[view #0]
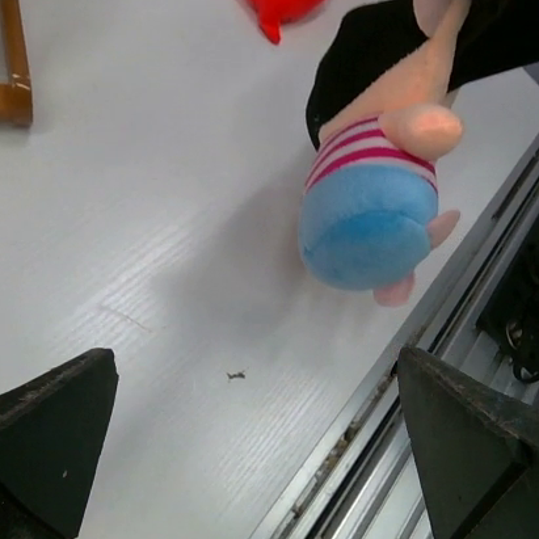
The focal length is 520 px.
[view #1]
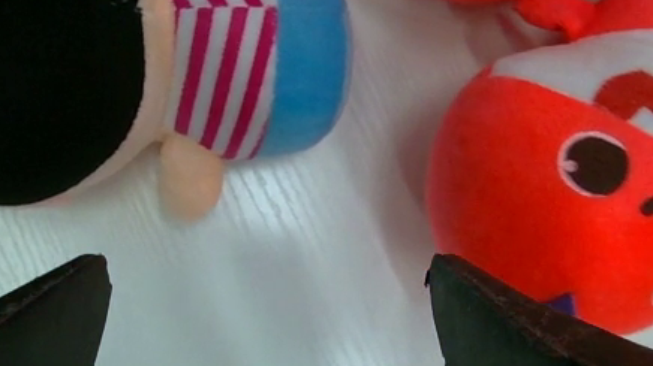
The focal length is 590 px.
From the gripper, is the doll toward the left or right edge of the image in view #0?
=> Right.
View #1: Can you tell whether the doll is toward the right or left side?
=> Left.
